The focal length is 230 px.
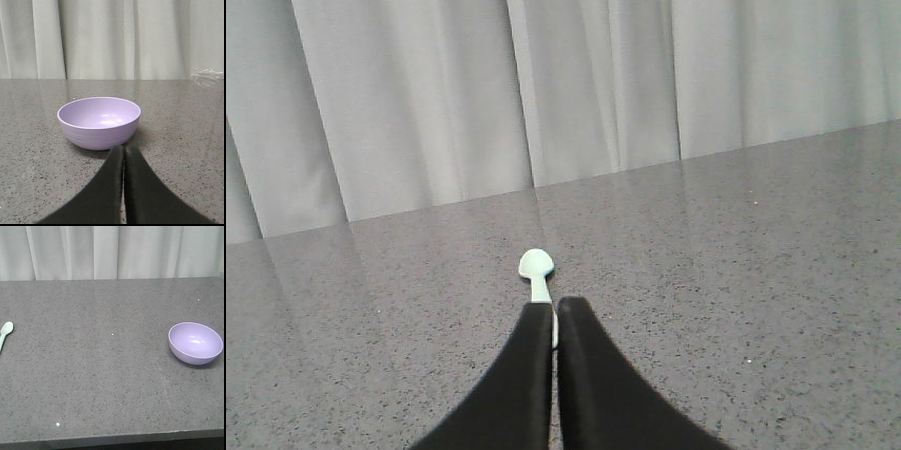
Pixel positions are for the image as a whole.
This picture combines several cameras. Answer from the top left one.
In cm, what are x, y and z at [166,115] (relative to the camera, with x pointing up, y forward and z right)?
(-0.8, 50.0, 11.9)

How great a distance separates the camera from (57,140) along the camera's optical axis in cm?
41.1

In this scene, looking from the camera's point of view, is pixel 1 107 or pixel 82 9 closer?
pixel 1 107

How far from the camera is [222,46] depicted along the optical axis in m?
0.756

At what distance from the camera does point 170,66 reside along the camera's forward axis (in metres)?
0.783

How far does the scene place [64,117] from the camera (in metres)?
0.387

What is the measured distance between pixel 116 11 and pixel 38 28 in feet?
0.839

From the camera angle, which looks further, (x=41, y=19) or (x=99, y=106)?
(x=41, y=19)

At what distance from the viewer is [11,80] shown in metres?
0.791

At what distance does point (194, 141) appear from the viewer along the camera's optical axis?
394mm

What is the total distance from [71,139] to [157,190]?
28.6 centimetres

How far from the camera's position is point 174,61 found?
0.774m

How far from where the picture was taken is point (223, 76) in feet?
2.540

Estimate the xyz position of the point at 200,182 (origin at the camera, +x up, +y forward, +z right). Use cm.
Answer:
(-9.1, 29.9, 11.5)

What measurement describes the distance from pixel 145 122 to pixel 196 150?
0.126m

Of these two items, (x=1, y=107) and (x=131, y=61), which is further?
(x=131, y=61)

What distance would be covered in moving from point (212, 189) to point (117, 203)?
0.259 metres
